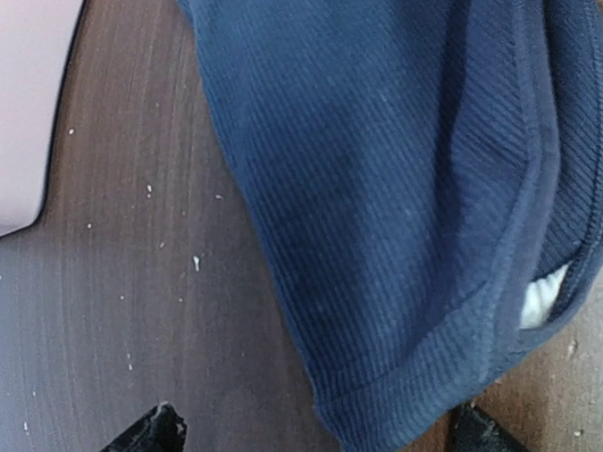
camera proximity the spot at pixel (x=354, y=234) vs the spot at pixel (x=142, y=50)	spot at pixel (x=354, y=234)
true distance the spot at pixel (x=370, y=159) to the spot at pixel (x=142, y=50) (millimetres)	163
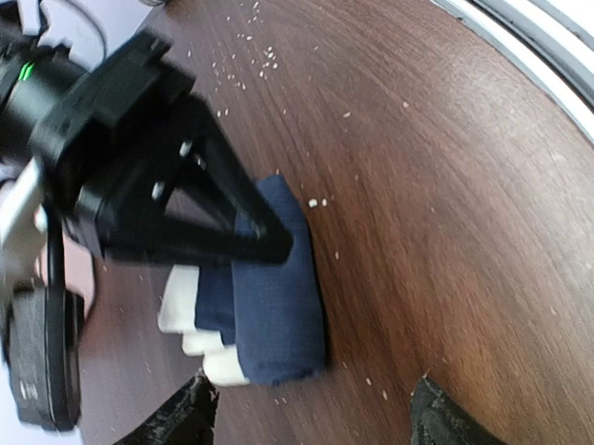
camera proximity the spot at pixel (x=454, y=138) vs the spot at pixel (x=364, y=201)	spot at pixel (x=454, y=138)
true distance the spot at pixel (x=454, y=138) to the spot at pixel (x=364, y=201) (millimetres)	52
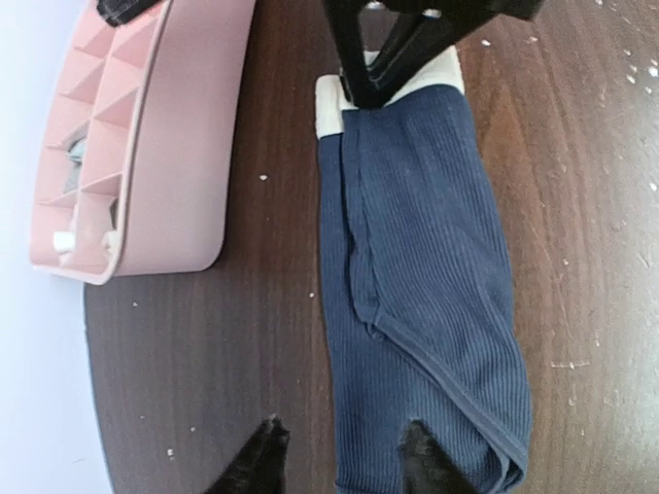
camera proximity the spot at pixel (x=493, y=307) vs the spot at pixel (x=81, y=155)	spot at pixel (x=493, y=307)
true distance the spot at pixel (x=281, y=351) to the spot at pixel (x=135, y=294) (millimetres)	173
